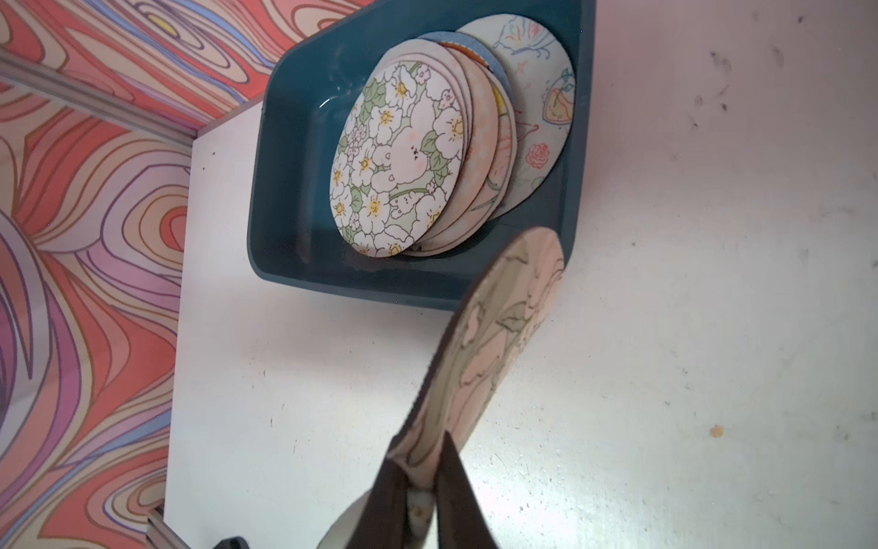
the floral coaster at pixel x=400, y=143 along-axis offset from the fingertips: 10.3 inches
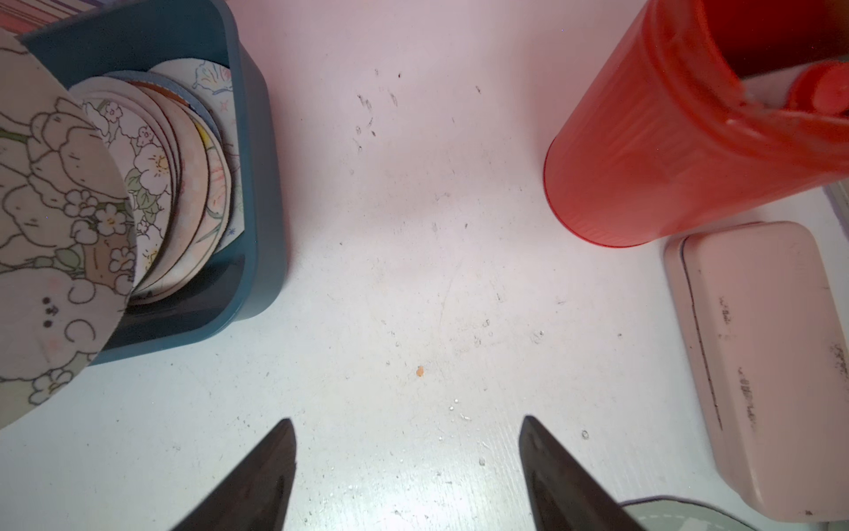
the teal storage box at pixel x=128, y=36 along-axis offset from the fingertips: 9.3 inches
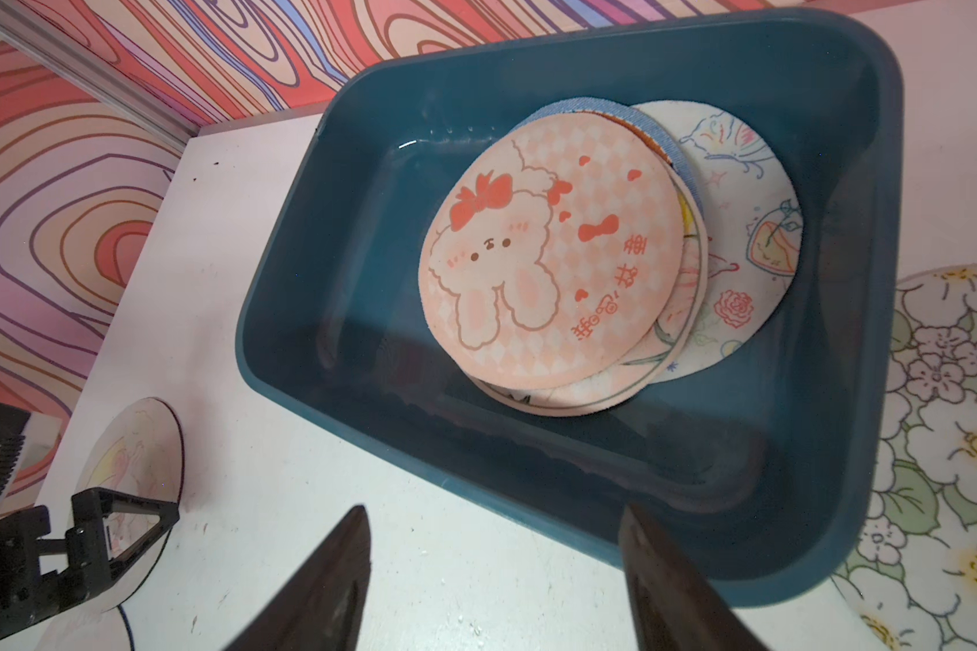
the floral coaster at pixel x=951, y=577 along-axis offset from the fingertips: 1.5 inches
